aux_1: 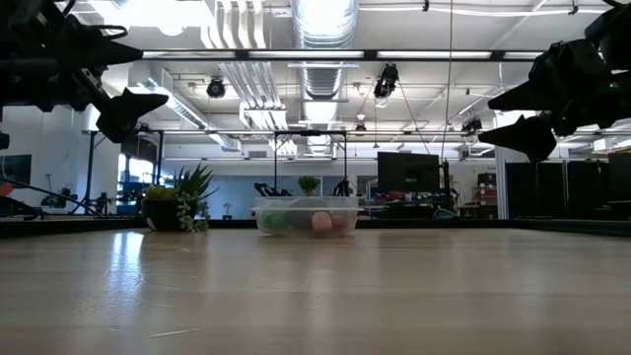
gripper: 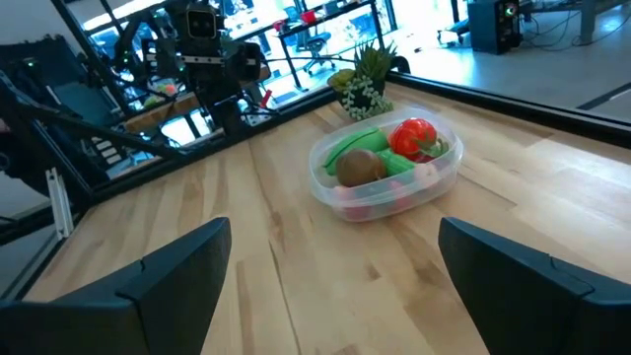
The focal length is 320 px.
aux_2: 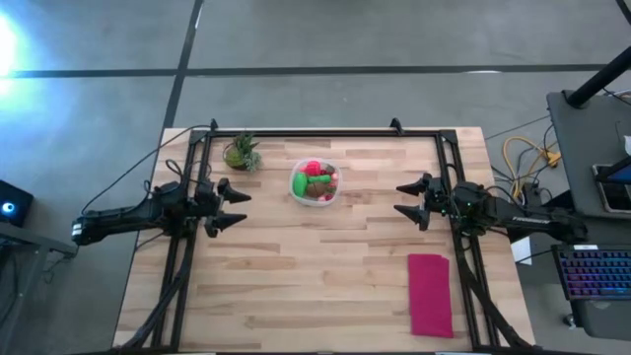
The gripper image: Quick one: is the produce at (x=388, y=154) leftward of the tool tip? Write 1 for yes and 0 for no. 0
